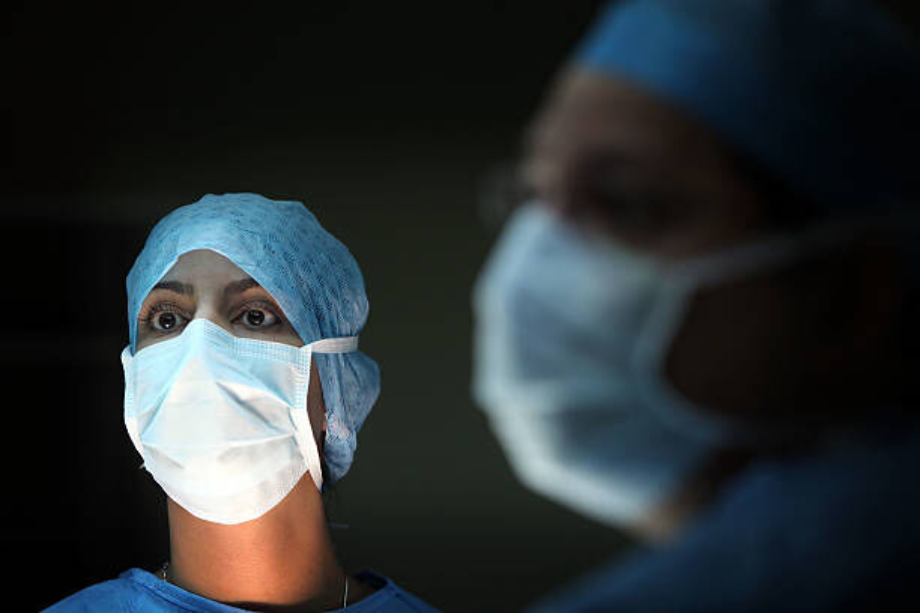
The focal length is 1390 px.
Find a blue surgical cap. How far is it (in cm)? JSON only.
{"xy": [289, 281], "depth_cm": 94.9}
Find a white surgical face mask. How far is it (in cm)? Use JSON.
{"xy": [600, 361], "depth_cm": 72.1}
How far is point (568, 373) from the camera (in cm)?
72.9
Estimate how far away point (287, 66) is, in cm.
98.4
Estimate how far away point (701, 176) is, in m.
0.718
